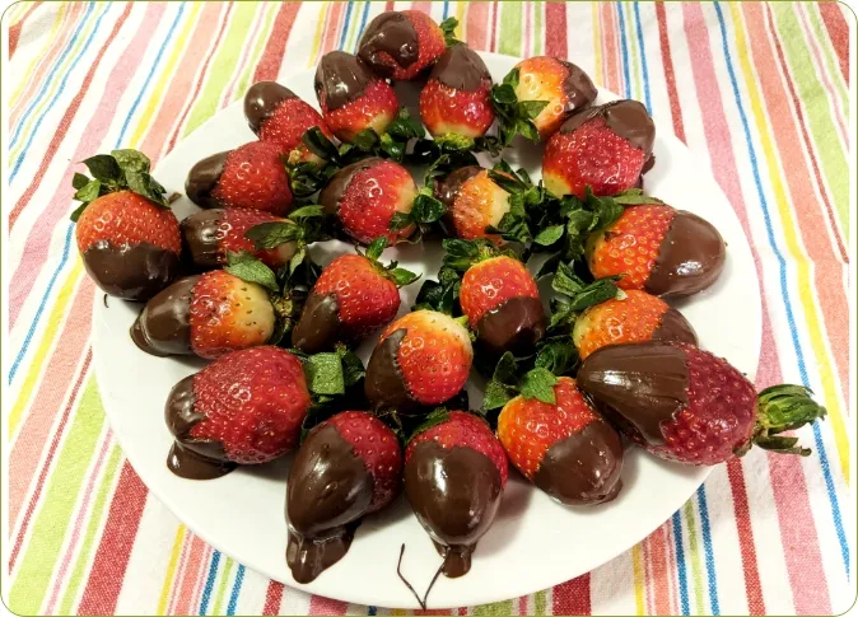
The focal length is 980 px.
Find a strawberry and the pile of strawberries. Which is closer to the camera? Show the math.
Strawberry: pixel (693, 402), depth ≈ 32.7 cm
Pile of strawberries: pixel (465, 321), depth ≈ 36.7 cm
Comparison: 32.7 < 36.7
Closer: strawberry
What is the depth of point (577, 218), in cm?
37.6
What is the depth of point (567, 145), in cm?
39.9
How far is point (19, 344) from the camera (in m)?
0.460
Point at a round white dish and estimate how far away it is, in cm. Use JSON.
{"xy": [378, 542], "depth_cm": 34.8}
